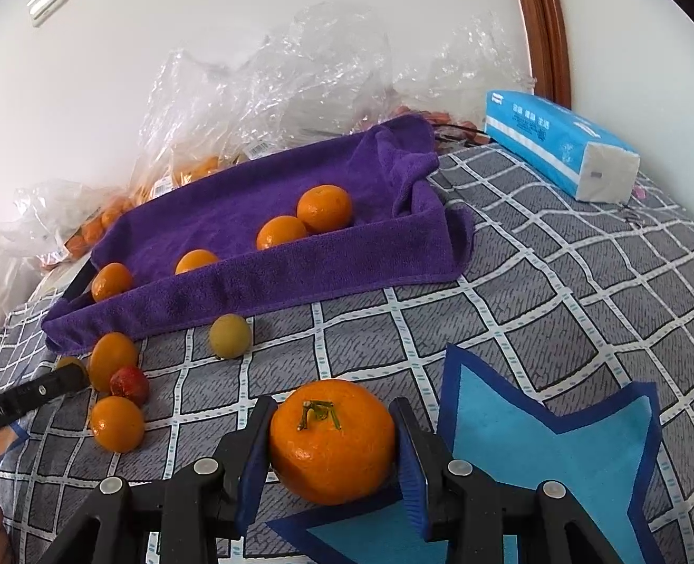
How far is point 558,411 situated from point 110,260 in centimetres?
39.1

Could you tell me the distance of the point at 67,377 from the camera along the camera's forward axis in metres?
0.15

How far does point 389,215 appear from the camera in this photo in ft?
0.76

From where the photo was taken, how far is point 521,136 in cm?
25.6

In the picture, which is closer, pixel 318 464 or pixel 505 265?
pixel 318 464

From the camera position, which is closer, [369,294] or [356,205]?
[369,294]

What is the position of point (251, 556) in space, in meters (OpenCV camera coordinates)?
(-0.033, 0.095, 0.080)

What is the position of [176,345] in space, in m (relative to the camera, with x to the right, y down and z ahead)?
(-0.108, 0.038, 0.184)

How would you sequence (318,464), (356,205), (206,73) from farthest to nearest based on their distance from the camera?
(206,73)
(356,205)
(318,464)

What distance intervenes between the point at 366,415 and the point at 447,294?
0.10 m

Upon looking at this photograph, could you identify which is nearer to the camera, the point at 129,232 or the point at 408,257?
the point at 408,257

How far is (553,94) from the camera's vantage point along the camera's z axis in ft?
1.37

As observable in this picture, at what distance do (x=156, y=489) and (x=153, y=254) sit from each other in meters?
0.29

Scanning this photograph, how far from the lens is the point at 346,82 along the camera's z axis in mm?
312

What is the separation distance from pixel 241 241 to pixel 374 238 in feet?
0.43

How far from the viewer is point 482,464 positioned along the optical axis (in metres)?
0.10

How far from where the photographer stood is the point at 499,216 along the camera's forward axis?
0.21 meters

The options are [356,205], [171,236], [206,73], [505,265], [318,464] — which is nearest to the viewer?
[318,464]

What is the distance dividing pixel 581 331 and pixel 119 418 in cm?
22.5

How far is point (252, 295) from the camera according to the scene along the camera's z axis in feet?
0.60

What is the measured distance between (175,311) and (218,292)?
34mm

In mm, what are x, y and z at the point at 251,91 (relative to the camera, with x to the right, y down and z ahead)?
(-121, -255, 363)

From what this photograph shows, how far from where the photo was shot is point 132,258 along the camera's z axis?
299mm
